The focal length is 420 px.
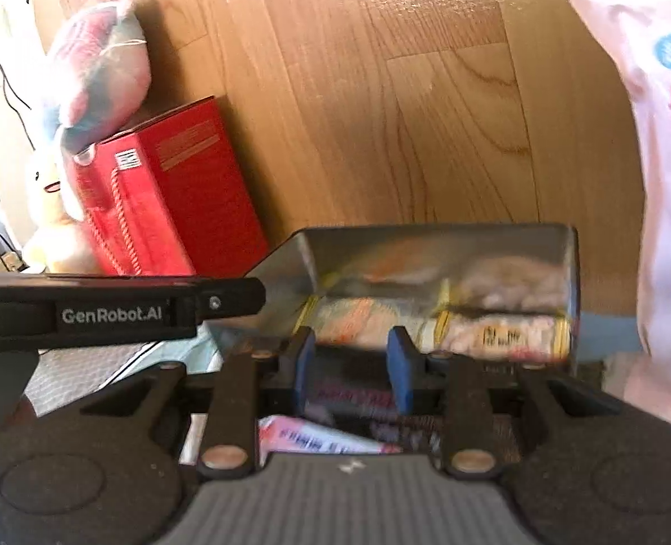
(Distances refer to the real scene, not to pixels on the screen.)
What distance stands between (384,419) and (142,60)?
393 millimetres

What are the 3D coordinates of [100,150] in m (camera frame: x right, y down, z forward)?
(-0.223, -0.109, 0.338)

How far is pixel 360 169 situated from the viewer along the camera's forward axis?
33.9 cm

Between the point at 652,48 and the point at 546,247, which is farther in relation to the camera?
the point at 546,247

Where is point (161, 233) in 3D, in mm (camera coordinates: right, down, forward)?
(-157, -33, 356)

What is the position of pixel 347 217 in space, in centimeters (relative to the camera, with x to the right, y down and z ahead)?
(1.1, -5.0, 37.8)

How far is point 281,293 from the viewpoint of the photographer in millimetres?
315

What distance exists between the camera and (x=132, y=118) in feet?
1.273

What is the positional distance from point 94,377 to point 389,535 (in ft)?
1.293

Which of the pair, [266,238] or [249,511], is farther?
[266,238]

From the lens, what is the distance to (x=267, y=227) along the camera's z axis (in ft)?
1.455

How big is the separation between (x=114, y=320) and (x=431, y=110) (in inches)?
9.53

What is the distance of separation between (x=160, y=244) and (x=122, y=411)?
0.321m

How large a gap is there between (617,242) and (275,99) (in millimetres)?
299

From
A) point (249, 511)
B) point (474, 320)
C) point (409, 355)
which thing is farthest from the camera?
point (474, 320)

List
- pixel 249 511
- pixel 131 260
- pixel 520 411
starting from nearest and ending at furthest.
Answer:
pixel 249 511 < pixel 520 411 < pixel 131 260

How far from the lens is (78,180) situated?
1.171 feet

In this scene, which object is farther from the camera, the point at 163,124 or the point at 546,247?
the point at 163,124

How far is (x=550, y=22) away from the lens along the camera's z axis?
7.36 inches

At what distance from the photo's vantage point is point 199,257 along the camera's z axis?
0.375 m

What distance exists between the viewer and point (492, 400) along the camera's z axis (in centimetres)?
8.5

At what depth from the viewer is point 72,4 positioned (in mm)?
396

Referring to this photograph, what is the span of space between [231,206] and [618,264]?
345mm
